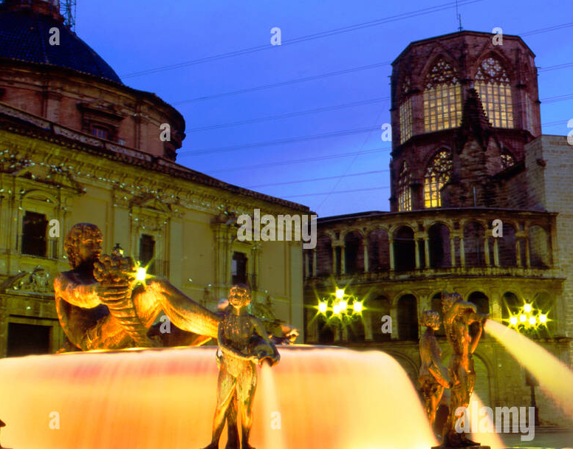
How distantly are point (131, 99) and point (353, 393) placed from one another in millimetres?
27864

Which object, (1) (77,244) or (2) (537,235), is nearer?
(1) (77,244)

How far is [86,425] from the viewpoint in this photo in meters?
7.27

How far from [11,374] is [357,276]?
27342 mm

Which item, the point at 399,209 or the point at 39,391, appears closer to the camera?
the point at 39,391

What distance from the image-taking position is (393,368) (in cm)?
823

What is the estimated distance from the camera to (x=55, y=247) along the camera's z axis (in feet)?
80.2

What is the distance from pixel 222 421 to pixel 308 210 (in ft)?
96.9

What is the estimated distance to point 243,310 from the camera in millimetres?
6384

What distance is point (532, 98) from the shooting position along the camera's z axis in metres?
50.1

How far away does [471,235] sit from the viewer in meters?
37.0

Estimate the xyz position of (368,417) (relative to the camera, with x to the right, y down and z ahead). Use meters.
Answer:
(0.81, 1.92, 7.43)

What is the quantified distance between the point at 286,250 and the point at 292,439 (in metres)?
27.0

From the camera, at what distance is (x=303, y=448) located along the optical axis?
6.88 m

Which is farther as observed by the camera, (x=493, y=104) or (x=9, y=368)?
(x=493, y=104)

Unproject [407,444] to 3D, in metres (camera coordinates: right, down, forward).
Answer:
(1.27, 2.30, 7.81)

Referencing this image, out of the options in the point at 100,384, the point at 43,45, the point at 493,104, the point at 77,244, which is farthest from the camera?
the point at 493,104

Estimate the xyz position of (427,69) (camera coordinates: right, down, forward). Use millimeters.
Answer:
(9219, -10114, 50150)

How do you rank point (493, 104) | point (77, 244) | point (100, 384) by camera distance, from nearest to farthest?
point (100, 384)
point (77, 244)
point (493, 104)

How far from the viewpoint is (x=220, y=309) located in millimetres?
6922

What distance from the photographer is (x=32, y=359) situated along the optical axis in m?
8.17

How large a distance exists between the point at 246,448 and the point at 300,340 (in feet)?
104

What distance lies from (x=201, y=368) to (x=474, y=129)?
36836 millimetres
